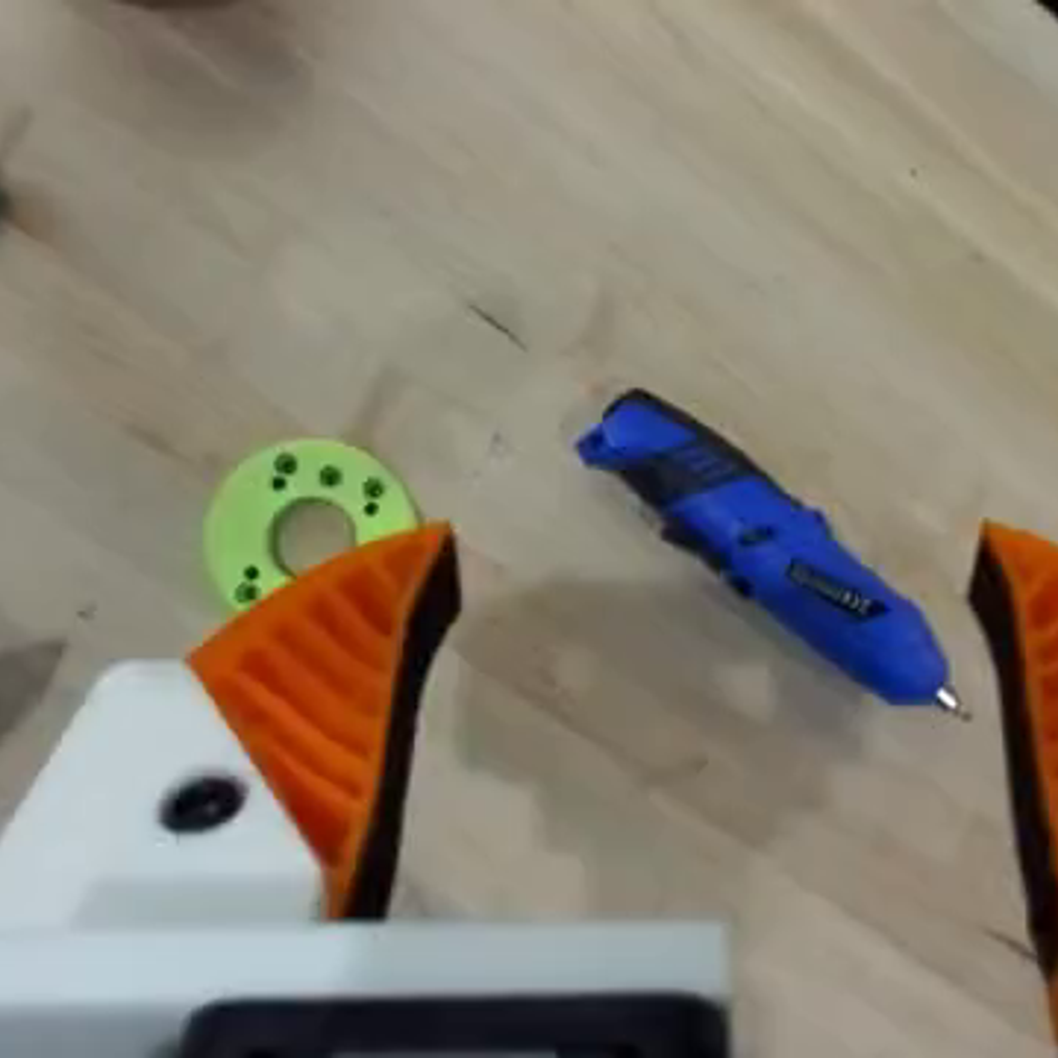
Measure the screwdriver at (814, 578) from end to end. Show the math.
Physical span ≈ 20.3 cm
Opposite edges: (599, 415), (950, 682)
Span in pixels = √((950 - 599)² + (682 - 415)²) = 441 px
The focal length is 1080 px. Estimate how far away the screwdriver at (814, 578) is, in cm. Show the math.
Distance = focal length · physical span / span in pixels = 1080 · 20.3 / 441 = 49.7 cm
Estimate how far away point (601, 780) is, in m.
0.508
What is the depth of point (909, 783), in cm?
53.8
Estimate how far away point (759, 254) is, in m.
0.539
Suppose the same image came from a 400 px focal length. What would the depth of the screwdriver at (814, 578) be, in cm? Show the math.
Distance = focal length · physical span / span in pixels = 400 · 20.3 / 441 = 18.4 cm
